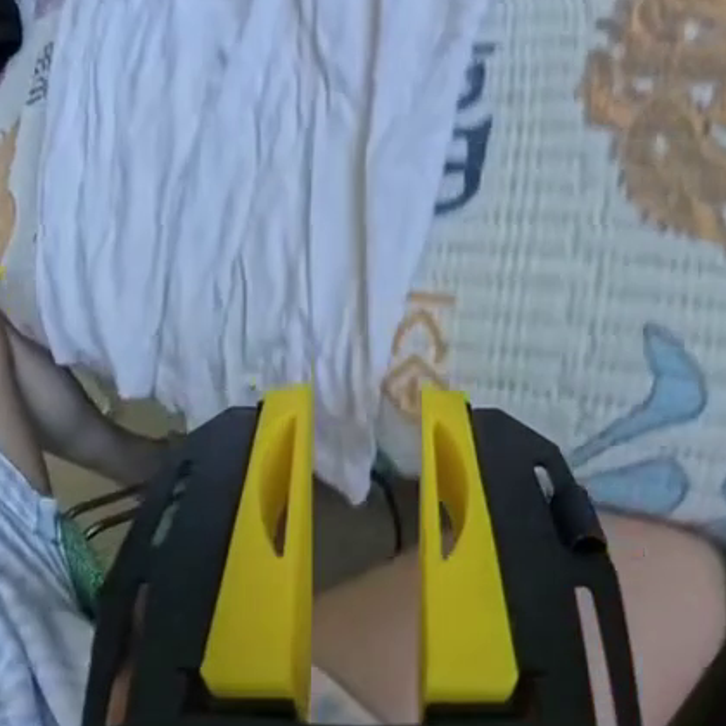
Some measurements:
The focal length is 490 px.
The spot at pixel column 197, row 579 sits 0.069 metres from the camera.
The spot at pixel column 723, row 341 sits 0.141 metres from the camera.
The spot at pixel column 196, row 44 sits 0.256 metres from the camera.
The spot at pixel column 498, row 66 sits 0.179 metres from the camera.
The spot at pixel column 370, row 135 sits 0.207 metres from the camera.
